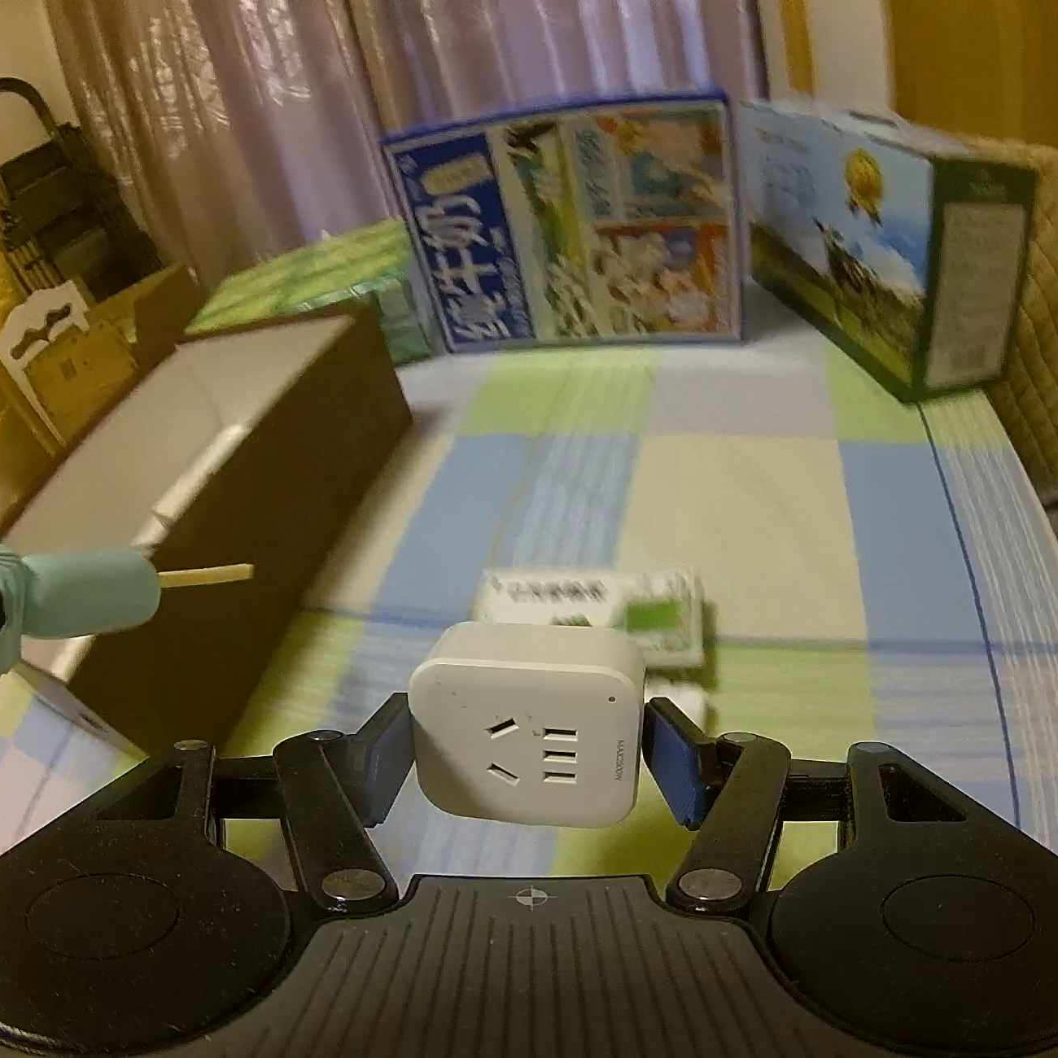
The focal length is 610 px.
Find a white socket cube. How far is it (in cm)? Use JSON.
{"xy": [529, 745], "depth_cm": 12.7}
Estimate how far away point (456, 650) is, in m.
0.129
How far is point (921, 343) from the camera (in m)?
0.358
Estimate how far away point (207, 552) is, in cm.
30.1
